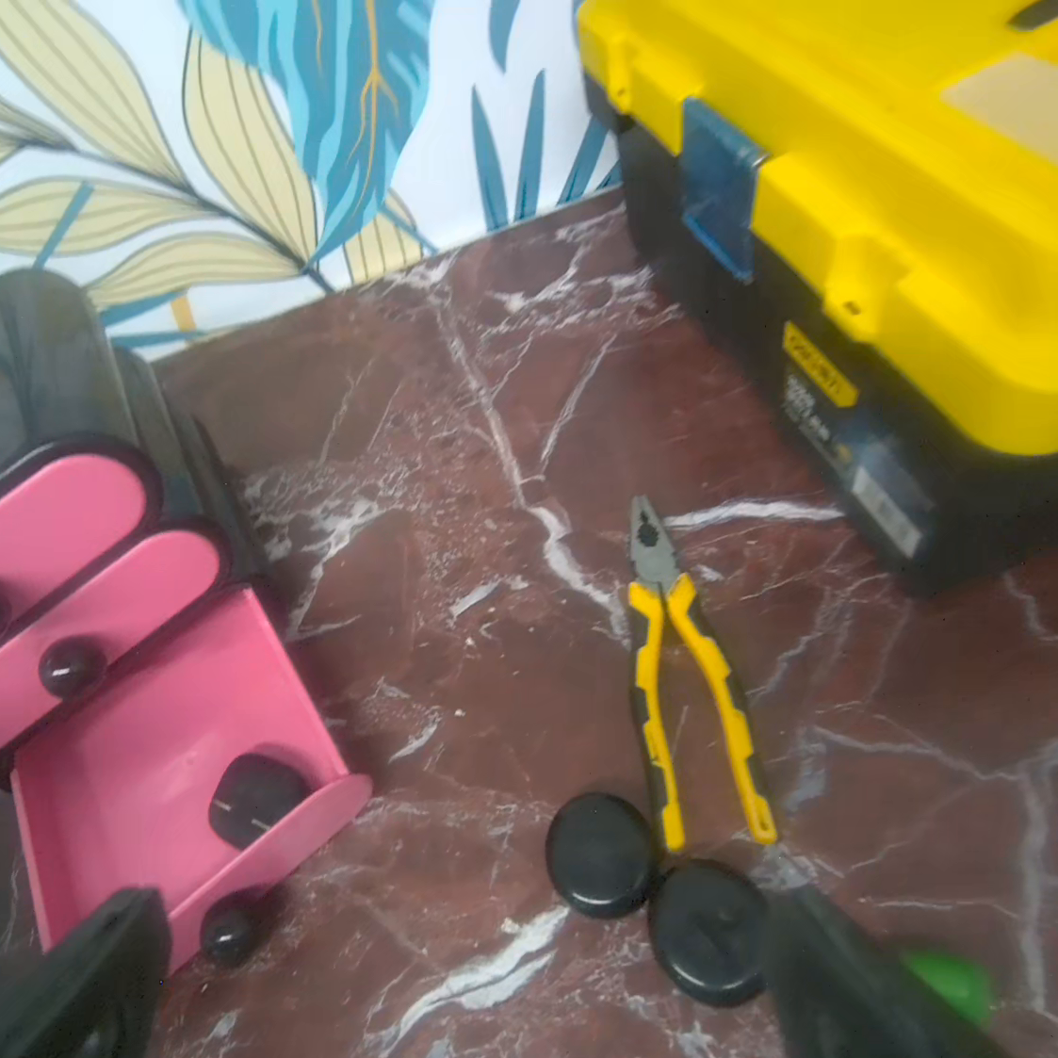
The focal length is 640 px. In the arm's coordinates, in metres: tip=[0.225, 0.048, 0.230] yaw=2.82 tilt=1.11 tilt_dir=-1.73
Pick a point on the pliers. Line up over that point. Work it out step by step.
Pliers: at (660, 594)
Where the gripper would land: (627, 1001)
Gap right in the picture ≈ 0.044 m
Gap up in the picture ≈ 0.164 m
Picture right, in the arm's axes = (cos(yaw), sin(yaw)) = (cos(2.82), sin(2.82)) = (-0.949, 0.316)
Picture up, in the arm's axes = (-sin(yaw), cos(yaw)) = (-0.316, -0.949)
Move = gap right × picture right + gap up × picture up = 0.044 × (-0.949, 0.316) + 0.164 × (-0.316, -0.949) = (-0.094, -0.142) m
Target = tip + move = (0.225, 0.048) + (-0.094, -0.142) = (0.131, -0.094) m
Distance to move = √((-0.094)² + (-0.142)²) = 0.170 m
Lined up already (within 0.02 m)? 0.170 ≥ 0.02, so no
